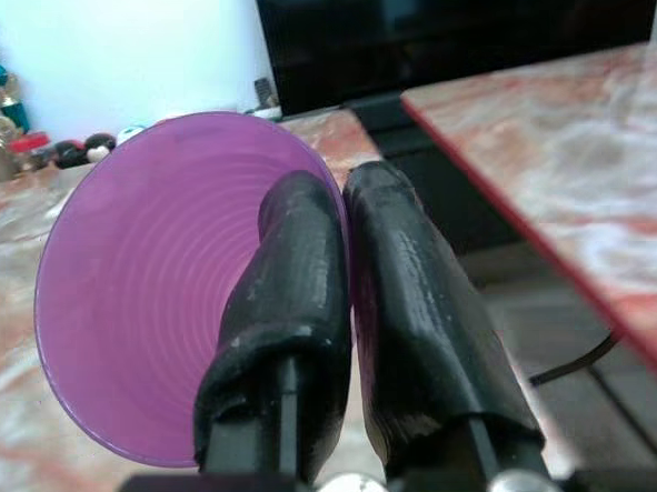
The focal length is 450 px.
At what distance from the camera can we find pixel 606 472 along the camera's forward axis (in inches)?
2.21

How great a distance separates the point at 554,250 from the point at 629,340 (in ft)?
0.28

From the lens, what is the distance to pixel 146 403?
100mm

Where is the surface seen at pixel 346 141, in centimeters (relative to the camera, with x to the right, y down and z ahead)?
(2.4, -15.3, 65.1)

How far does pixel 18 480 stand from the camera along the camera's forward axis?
9.71 inches

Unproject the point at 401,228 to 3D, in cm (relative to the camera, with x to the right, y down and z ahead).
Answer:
(1.1, -0.3, 7.0)

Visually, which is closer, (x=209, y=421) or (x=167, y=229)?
(x=209, y=421)

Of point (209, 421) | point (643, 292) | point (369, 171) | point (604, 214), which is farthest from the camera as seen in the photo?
point (604, 214)

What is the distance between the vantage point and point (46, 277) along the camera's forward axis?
0.329ft

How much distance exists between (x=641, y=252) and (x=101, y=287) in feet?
1.08

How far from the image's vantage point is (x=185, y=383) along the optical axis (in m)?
0.11

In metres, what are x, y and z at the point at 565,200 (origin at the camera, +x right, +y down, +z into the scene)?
(0.199, -0.038, 0.376)

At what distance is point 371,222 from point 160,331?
0.238 feet

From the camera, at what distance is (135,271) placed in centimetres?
11.7

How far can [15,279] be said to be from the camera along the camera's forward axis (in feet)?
1.50

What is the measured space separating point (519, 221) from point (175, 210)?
1.067 ft

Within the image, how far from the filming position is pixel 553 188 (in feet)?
1.30

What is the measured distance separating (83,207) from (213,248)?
0.04 m

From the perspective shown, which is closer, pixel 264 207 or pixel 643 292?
pixel 264 207

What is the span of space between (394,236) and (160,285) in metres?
0.08

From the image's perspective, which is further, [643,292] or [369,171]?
[643,292]

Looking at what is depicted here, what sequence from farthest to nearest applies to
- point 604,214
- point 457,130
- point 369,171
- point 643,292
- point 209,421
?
1. point 457,130
2. point 604,214
3. point 643,292
4. point 369,171
5. point 209,421

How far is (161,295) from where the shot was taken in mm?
122
